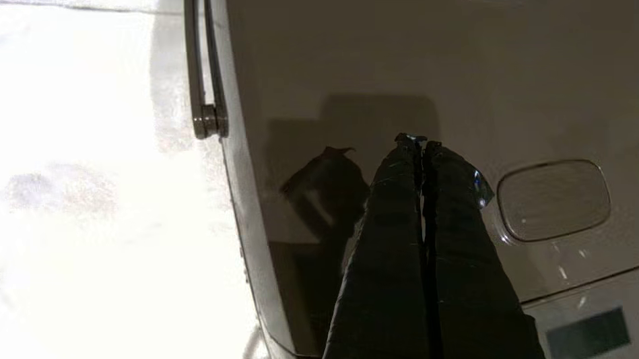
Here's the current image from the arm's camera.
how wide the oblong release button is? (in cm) roughly 3.1 centimeters
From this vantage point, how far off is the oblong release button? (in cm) roughly 18.4 centimeters
